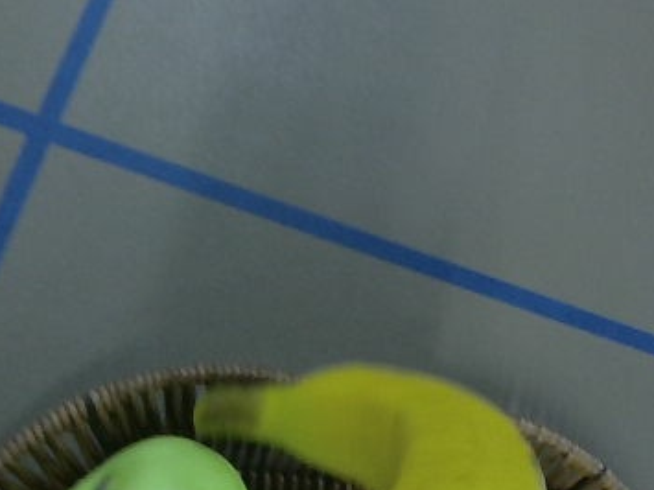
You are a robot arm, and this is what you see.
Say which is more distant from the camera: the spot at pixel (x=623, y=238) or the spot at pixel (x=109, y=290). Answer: The spot at pixel (x=623, y=238).
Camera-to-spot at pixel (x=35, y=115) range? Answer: 347mm.
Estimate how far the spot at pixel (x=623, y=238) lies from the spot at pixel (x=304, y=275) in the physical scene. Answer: 162mm.
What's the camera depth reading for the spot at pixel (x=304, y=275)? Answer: 363mm.
